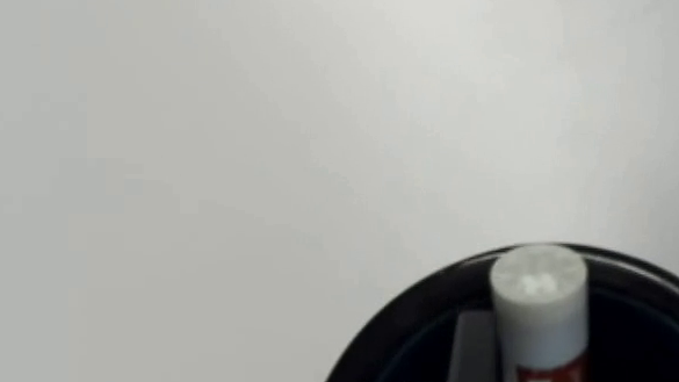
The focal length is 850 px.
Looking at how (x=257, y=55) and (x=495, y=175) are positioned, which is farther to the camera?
(x=257, y=55)

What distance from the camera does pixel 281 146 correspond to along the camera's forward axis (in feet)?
0.94

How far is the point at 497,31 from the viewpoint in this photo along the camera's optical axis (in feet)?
0.93

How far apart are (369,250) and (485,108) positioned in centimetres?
6.0

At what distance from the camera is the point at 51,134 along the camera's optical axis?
30.5 centimetres

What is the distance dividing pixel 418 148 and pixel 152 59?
3.73 inches

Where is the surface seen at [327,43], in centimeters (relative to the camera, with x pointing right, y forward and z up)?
(-0.3, 29.4, 4.9)

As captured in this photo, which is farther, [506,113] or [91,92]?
[91,92]

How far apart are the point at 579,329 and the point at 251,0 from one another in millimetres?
187

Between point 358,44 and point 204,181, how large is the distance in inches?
2.65

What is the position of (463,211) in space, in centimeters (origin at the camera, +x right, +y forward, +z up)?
(3.9, 26.9, -0.6)

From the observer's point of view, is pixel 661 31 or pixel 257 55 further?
pixel 257 55

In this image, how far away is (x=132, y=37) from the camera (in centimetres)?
30.9

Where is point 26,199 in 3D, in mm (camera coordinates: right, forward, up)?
(-99, 300, -4)

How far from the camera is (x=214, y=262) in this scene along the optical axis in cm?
28.1

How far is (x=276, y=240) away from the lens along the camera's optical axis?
0.28 metres

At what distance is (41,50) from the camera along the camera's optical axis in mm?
314

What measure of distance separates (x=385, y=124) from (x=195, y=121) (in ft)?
0.20

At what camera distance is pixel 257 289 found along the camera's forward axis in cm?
27.6

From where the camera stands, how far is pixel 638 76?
269 millimetres
